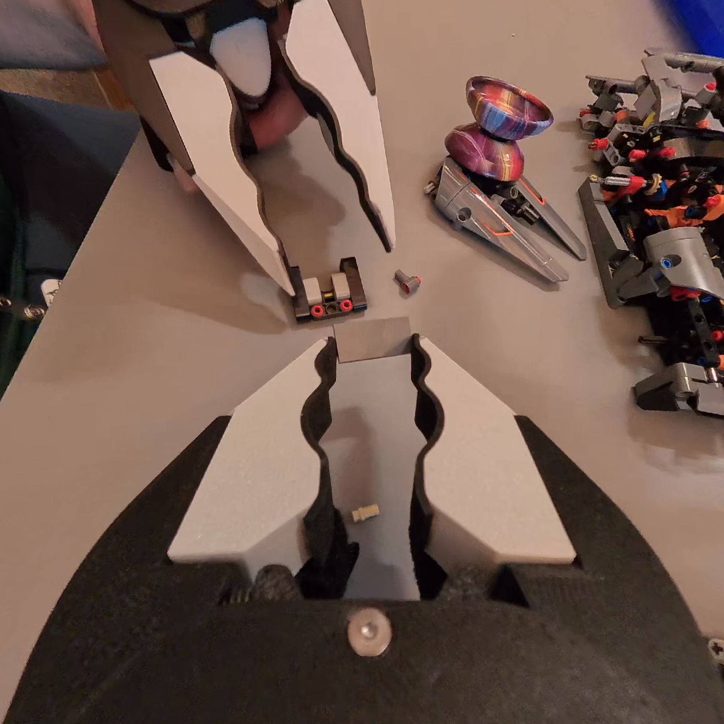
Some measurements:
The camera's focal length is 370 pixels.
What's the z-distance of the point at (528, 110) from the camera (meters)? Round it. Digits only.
0.23

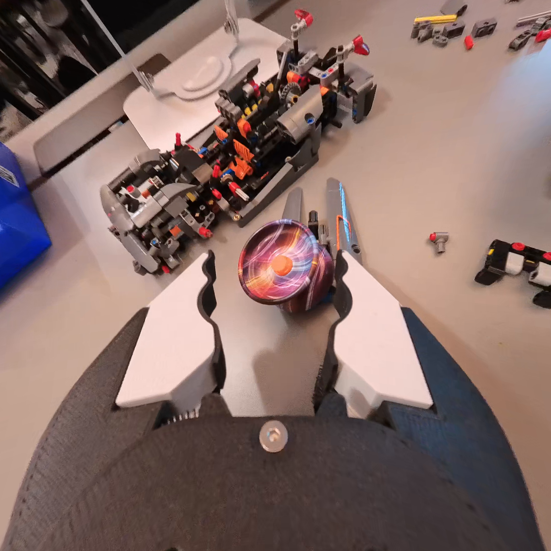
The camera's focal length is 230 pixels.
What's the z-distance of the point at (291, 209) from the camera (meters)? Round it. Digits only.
0.20

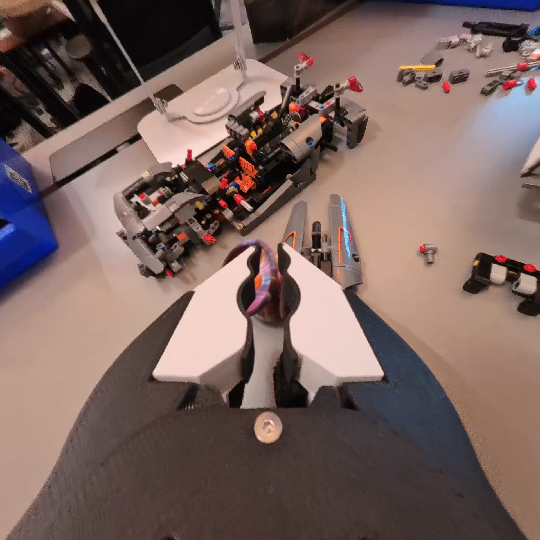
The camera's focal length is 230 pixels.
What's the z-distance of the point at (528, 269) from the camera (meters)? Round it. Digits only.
0.15

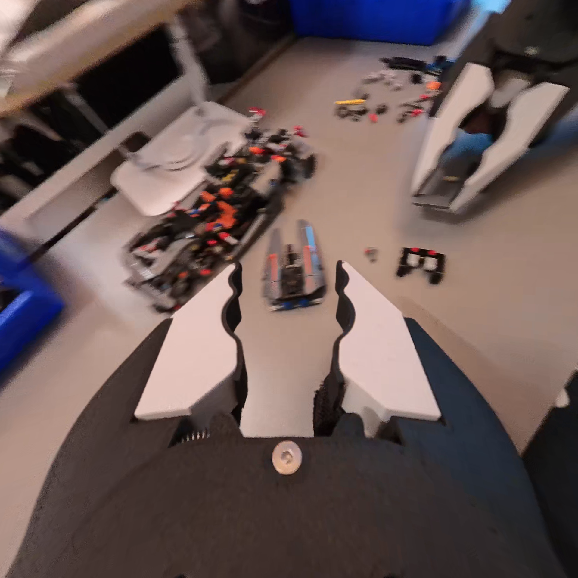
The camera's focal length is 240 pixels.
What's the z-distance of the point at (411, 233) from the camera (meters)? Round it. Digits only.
0.27

